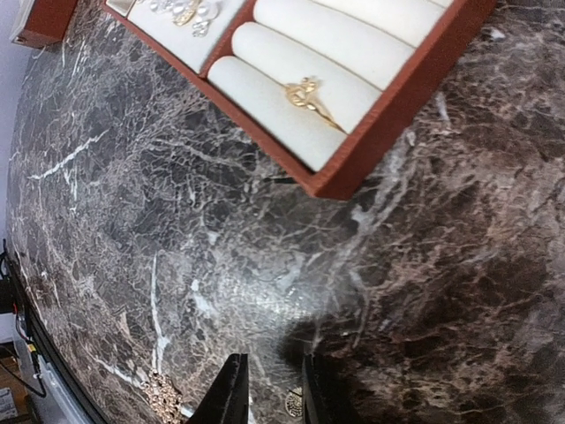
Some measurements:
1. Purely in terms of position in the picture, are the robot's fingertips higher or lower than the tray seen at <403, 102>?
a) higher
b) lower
b)
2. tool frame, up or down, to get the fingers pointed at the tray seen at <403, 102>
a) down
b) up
b)
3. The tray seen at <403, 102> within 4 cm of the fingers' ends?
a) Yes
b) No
b)
